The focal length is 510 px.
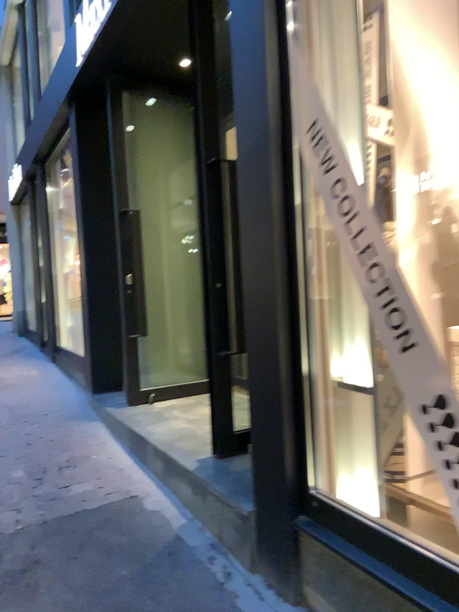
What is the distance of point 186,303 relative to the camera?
4340 millimetres

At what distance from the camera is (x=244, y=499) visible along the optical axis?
207 centimetres

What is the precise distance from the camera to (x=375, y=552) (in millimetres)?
1516

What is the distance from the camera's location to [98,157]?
179 inches

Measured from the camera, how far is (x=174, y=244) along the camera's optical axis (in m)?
4.36

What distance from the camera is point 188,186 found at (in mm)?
4469

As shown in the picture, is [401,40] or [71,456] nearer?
[401,40]

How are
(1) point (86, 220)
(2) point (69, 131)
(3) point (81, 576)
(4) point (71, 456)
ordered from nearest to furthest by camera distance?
(3) point (81, 576) < (4) point (71, 456) < (1) point (86, 220) < (2) point (69, 131)

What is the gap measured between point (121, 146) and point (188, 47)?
1183 millimetres

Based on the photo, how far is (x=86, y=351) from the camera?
15.3 ft

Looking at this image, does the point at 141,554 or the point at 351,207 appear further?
the point at 141,554

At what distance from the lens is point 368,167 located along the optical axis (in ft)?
7.79

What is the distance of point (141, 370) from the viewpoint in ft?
14.1

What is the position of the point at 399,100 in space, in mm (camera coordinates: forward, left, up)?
(2461, -824, 960)

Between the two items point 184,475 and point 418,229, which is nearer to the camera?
point 418,229

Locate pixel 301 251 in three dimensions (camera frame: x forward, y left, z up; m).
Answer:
(1.82, -0.26, 0.17)

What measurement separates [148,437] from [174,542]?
920 mm

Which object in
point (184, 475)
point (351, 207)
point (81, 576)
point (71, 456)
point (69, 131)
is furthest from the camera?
point (69, 131)

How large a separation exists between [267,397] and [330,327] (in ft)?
1.13

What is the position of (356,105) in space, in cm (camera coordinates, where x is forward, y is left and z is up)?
(304, -76, 116)

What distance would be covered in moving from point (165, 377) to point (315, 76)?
2.97 metres

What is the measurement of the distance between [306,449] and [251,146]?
3.87 ft

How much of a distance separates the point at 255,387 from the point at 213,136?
1.32 meters
